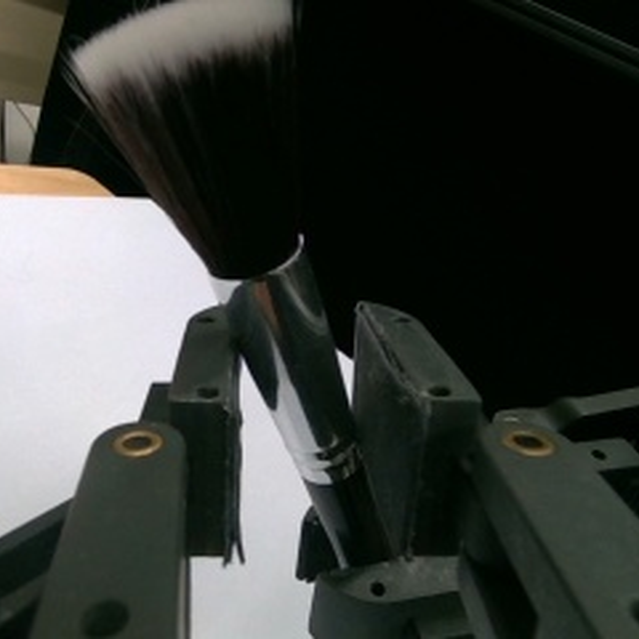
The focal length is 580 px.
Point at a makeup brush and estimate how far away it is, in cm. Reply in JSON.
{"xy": [179, 75], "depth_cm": 5.4}
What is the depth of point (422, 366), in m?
0.08
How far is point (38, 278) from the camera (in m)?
0.39
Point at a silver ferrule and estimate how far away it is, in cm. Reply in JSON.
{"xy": [272, 302], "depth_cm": 7.6}
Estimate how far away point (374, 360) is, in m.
0.09
